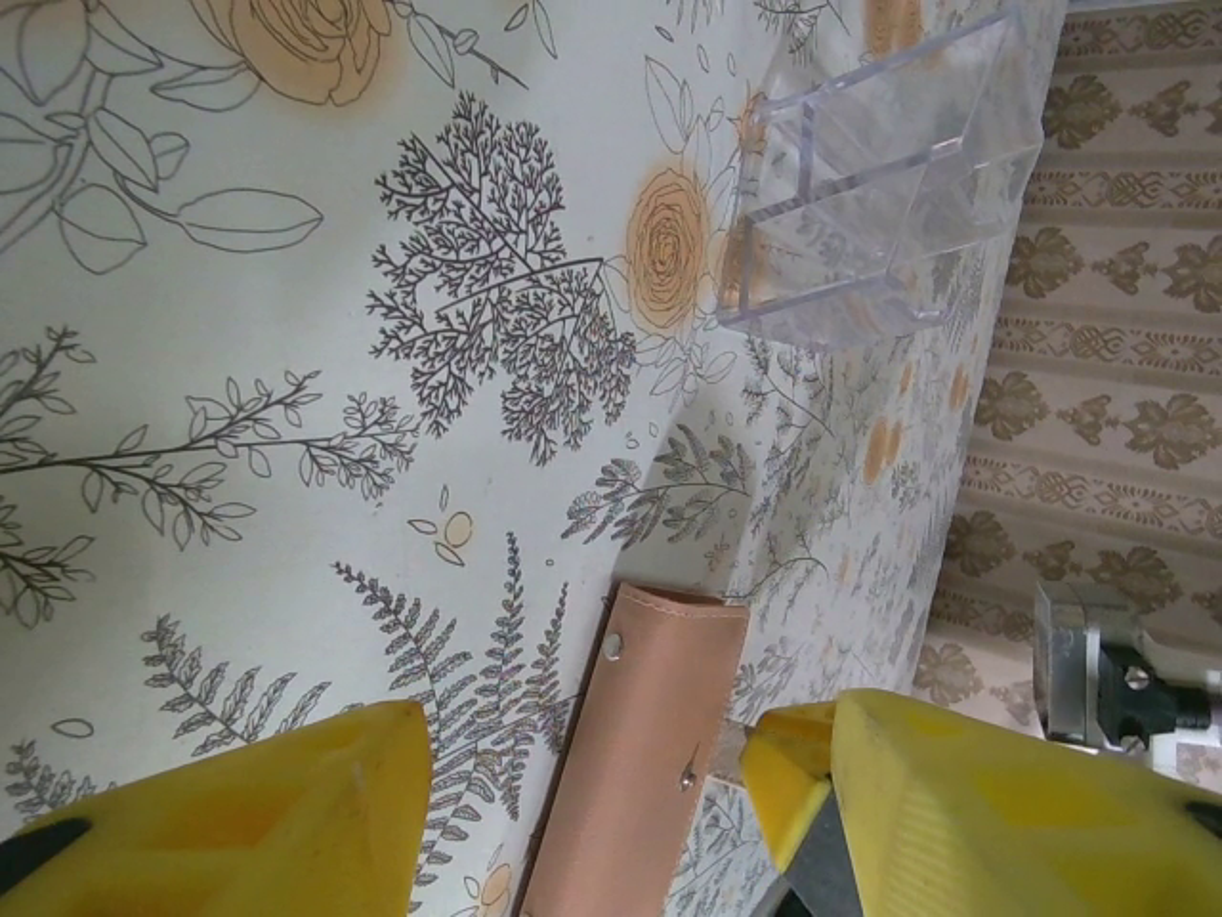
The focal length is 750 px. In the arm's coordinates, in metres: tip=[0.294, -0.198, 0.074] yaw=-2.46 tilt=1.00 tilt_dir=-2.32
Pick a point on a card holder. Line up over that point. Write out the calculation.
Card holder: at (640, 767)
Where the gripper would land: (331, 605)
Error right in the picture ≈ 0.068 m
Error up in the picture ≈ -0.076 m
Picture right, in the arm's axes = (cos(yaw), sin(yaw)) = (cos(-2.46), sin(-2.46)) = (-0.777, -0.630)
Picture up, in the arm's axes = (-sin(yaw), cos(yaw)) = (0.630, -0.777)
Move = error right * picture right + error up * picture up = 0.068 * (-0.777, -0.630) + (-0.076) * (0.630, -0.777) = (-0.101, 0.016) m
New position = tip + move = (0.294, -0.198) + (-0.101, 0.016) = (0.193, -0.182) m
Distance to move = sqrt((-0.101)^2 + 0.016^2) = 0.102 m
Lined up to begin with (within 0.02 m)? 0.102 >= 0.02, so no
